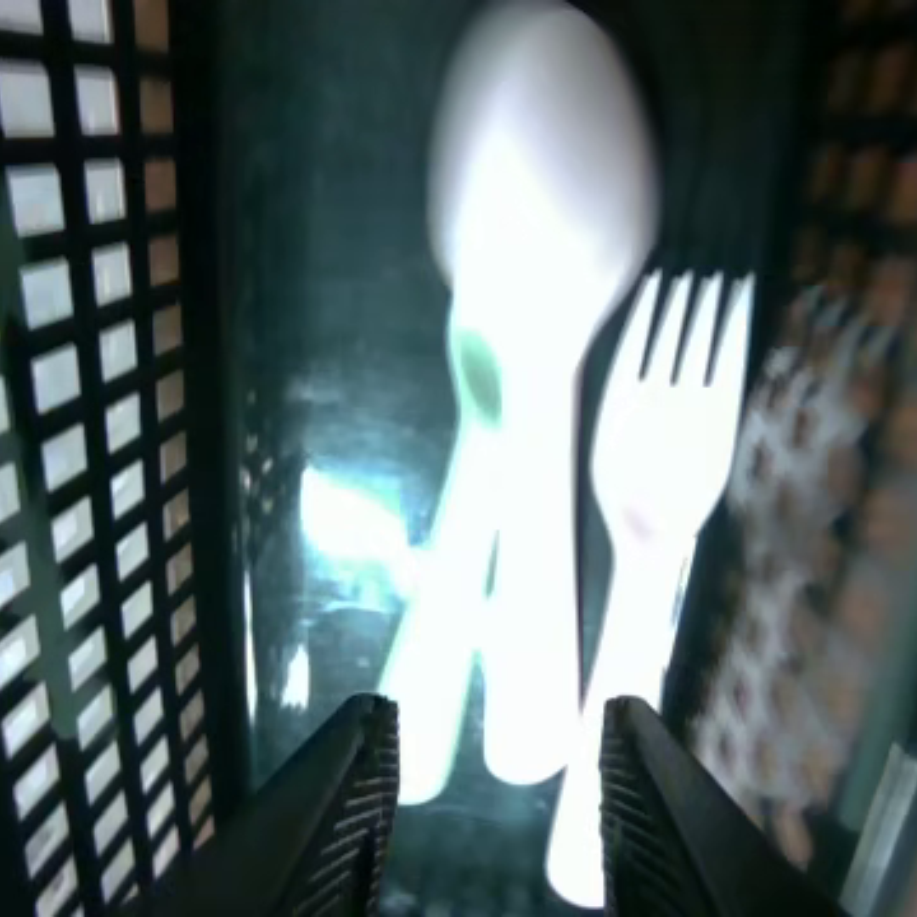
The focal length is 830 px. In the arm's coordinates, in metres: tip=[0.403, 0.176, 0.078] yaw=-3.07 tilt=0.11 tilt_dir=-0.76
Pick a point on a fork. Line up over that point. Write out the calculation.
Fork: pixel (668, 416)
Where the gripper would land: (523, 504)
Gap right in the image ≈ 0.028 m
Gap up in the image ≈ 0.018 m
Image right, in the arm's axes = (cos(yaw), sin(yaw)) = (cos(-3.07), sin(-3.07)) = (-0.997, -0.072)
Image up, in the arm's axes = (-sin(yaw), cos(yaw)) = (0.072, -0.997)
Move = gap right × image right + gap up × image up = 0.028 × (-0.997, -0.072) + 0.018 × (0.072, -0.997) = (-0.027, -0.020) m
Target = tip + move = (0.403, 0.176) + (-0.027, -0.020) = (0.376, 0.156) m
Distance to move = √((-0.027)² + (-0.020)²) = 0.034 m
Lined up to begin with (within 0.02 m)? 0.034 ≥ 0.02, so no
